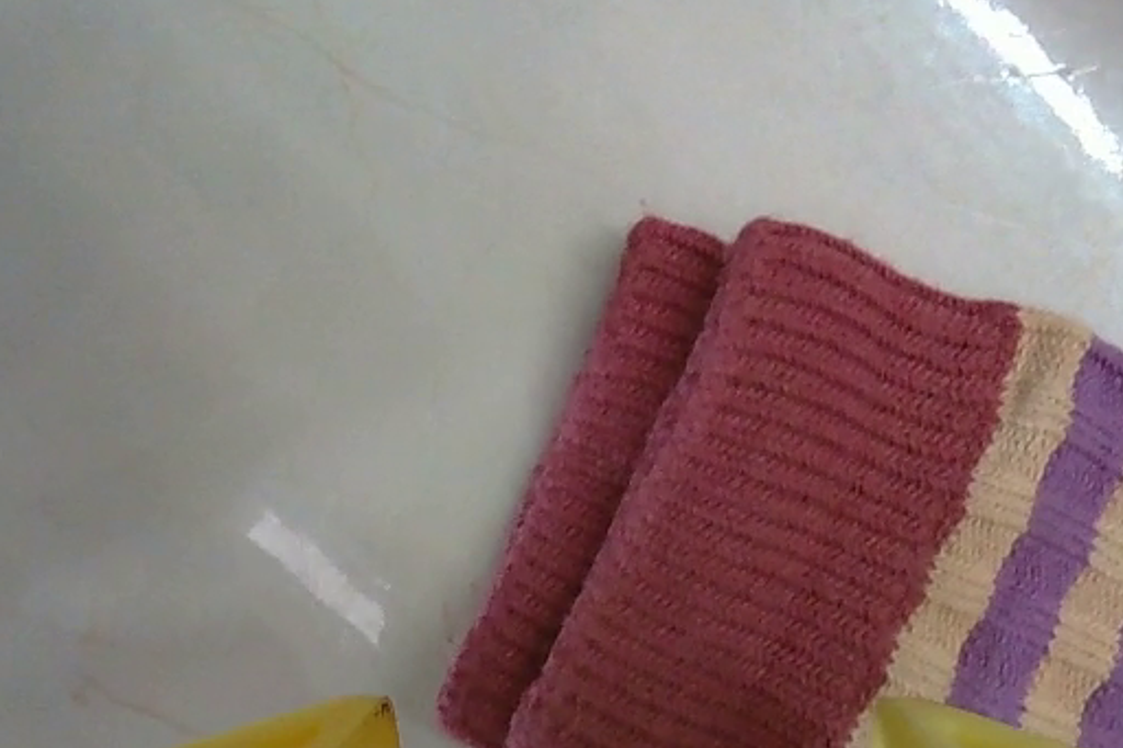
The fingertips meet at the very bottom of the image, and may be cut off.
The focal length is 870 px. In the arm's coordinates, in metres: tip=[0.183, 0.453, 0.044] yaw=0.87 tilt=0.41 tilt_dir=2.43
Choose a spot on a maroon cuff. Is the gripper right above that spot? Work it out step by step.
Maroon cuff: pixel (759, 499)
Where the gripper would land: (634, 692)
Error right in the picture ≈ 0.015 m
Error up in the picture ≈ 0.024 m
Picture right, in the arm's axes = (cos(yaw), sin(yaw)) = (cos(0.87), sin(0.87)) = (0.645, 0.764)
Picture up, in the arm's axes = (-sin(yaw), cos(yaw)) = (-0.764, 0.645)
Move = error right × picture right + error up × picture up = 0.015 × (0.645, 0.764) + 0.024 × (-0.764, 0.645) = (-0.009, 0.027) m
New position = tip + move = (0.183, 0.453) + (-0.009, 0.027) = (0.174, 0.480) m
Distance to move = √((-0.009)² + 0.027²) = 0.028 m
Lined up (within 0.02 m)? 0.028 ≥ 0.02, so no
